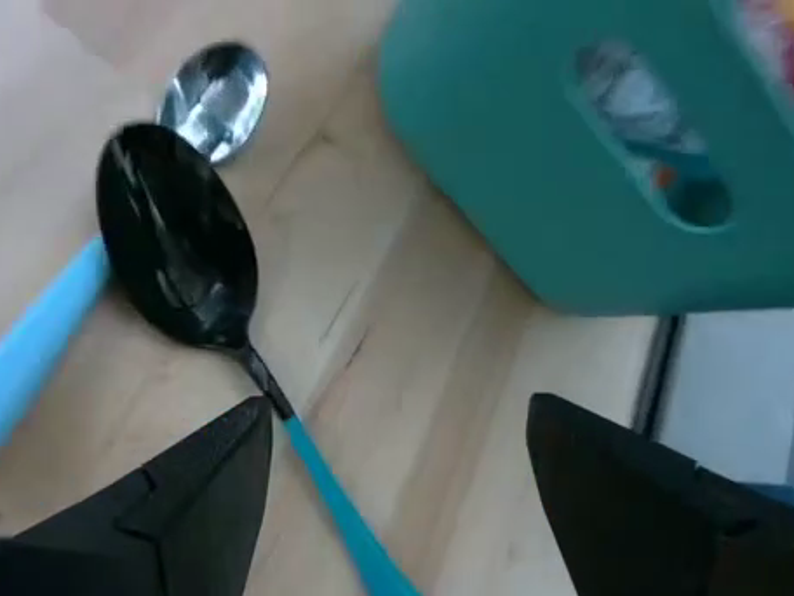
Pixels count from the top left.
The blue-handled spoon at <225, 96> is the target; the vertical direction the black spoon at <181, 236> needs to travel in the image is up.
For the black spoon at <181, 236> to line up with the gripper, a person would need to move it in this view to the right.
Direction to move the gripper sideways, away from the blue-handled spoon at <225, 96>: right.
